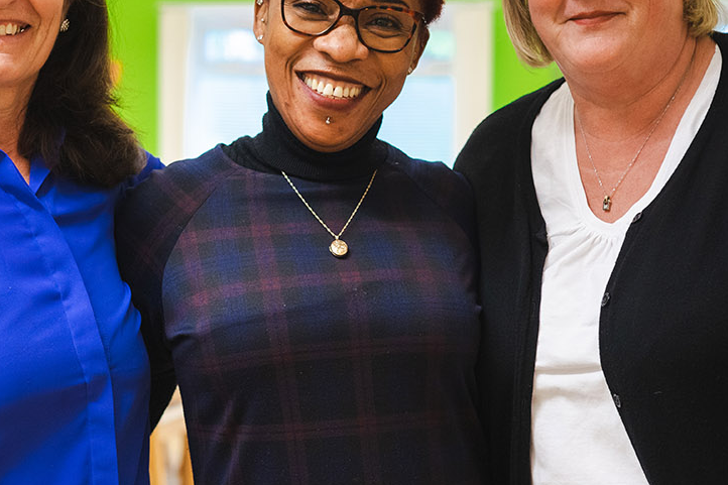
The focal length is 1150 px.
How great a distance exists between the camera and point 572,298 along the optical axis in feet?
5.00

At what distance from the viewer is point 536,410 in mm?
1547

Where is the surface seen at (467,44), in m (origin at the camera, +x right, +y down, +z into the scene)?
(0.63, -1.21, 7.02)

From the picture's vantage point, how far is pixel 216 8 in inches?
291

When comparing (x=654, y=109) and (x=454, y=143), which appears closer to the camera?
(x=654, y=109)

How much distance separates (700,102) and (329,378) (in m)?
0.61

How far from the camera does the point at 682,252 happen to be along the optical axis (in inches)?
56.6

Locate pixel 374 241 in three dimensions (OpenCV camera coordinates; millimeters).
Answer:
(14, -2, 1584)

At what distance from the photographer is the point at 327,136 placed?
5.28 ft

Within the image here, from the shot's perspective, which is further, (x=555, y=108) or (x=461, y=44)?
(x=461, y=44)

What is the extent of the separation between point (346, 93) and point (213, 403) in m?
0.46

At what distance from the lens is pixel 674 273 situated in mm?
1434

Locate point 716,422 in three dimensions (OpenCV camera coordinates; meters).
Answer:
(0.42, 0.21, 1.42)

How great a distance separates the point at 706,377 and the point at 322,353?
1.54 feet

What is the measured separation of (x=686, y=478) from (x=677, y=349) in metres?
0.16

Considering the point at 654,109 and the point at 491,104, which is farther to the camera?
the point at 491,104

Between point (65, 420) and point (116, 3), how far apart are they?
0.78m

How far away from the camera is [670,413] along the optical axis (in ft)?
4.67

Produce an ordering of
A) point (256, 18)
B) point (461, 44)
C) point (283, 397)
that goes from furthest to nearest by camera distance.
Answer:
1. point (461, 44)
2. point (256, 18)
3. point (283, 397)

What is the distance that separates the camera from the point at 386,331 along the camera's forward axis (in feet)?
4.94

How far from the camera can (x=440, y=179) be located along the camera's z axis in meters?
1.74

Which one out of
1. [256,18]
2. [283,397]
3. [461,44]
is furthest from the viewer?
[461,44]

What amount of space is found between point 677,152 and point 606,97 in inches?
5.6
